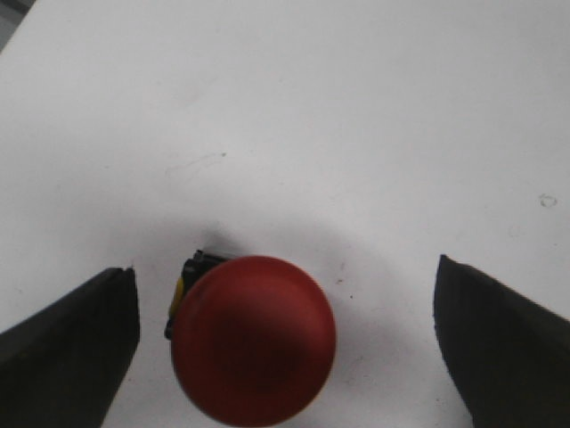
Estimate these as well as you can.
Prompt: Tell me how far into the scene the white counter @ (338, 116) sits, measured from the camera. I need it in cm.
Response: 19.2

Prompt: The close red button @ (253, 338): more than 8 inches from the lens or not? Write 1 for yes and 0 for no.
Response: 0

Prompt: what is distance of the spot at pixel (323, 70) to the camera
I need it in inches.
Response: 7.6

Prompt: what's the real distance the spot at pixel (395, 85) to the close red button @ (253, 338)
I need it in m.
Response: 0.141

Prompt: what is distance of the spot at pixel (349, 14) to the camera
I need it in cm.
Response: 19.9

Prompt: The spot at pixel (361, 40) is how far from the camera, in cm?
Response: 19.9

